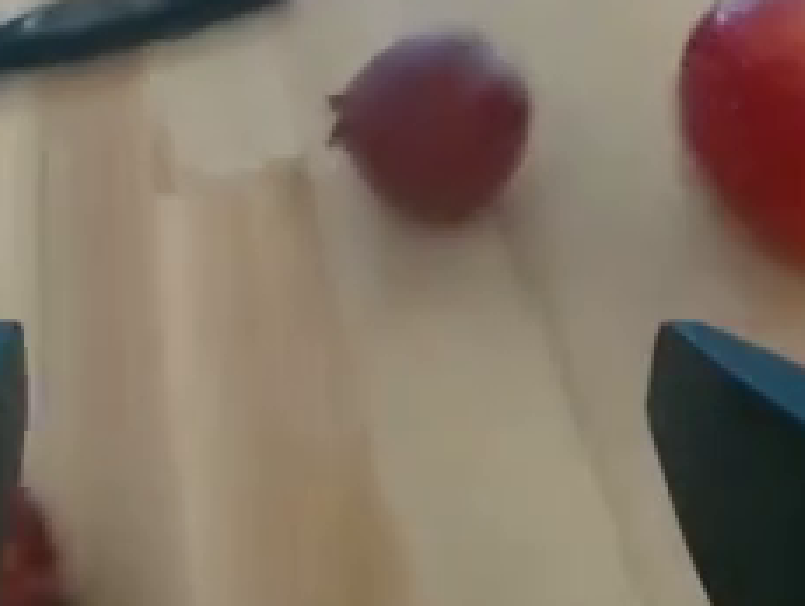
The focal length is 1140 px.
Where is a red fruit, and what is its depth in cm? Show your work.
Position in the image: (432, 110)
Edges: (375, 57), (498, 191)
Apparent size = sqrt((498 - 375)**2 + (191 - 57)**2) = 182 px
True size ~ 4.4 cm
Depth = focal length * true size / apparent size = 1140 * 4.4 / 182 = 27.6 cm
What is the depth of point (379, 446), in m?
0.250
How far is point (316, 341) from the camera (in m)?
0.275
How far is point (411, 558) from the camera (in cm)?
23.0
